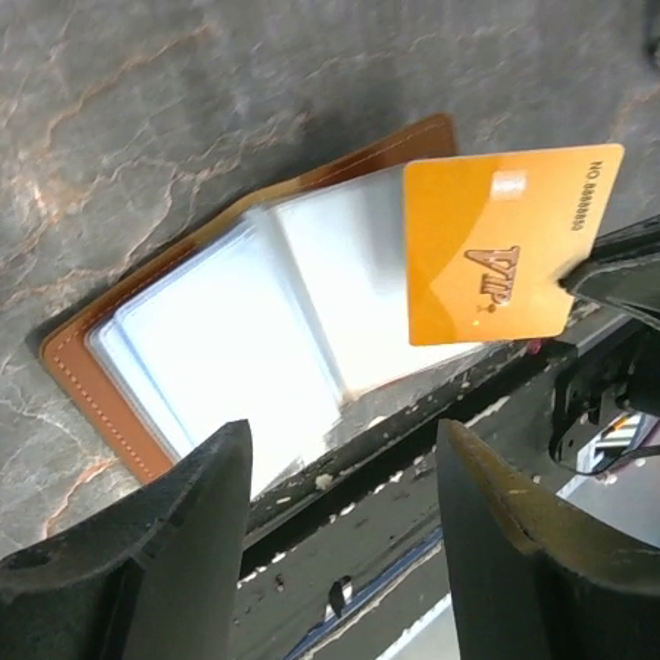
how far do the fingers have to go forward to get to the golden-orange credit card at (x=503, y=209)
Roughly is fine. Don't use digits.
six centimetres
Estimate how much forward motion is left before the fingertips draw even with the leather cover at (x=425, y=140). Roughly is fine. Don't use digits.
thirteen centimetres
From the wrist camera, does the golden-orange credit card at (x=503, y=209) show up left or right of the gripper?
right
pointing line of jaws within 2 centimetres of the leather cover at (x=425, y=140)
no
